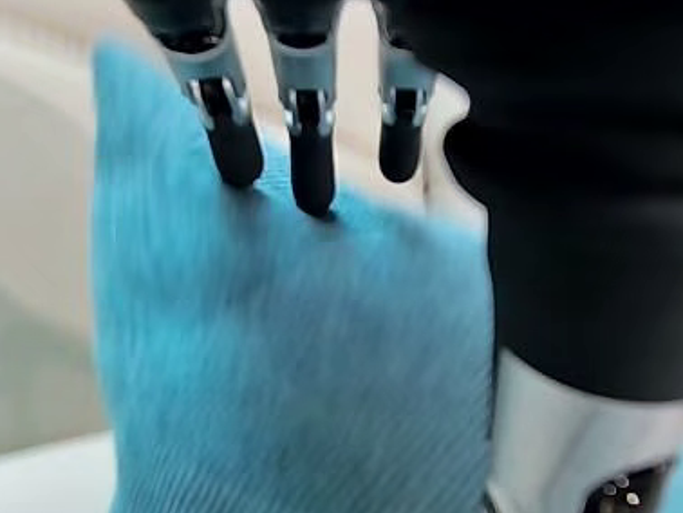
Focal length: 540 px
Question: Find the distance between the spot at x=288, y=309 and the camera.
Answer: Around 12.3 cm.

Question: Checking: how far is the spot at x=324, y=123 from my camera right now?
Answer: About 14.1 cm from the camera.

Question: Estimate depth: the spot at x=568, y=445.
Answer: 5.7 cm.

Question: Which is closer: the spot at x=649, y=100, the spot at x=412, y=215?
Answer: The spot at x=649, y=100, I think.

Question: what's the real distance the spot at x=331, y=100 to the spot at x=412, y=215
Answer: Around 3.6 cm, point to point.

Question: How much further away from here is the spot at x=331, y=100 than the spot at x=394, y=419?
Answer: It's 3.6 cm deeper.

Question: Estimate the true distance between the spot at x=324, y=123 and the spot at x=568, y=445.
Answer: Roughly 10.4 cm.

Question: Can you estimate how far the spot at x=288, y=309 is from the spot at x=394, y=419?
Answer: About 3.6 cm, straight-line.

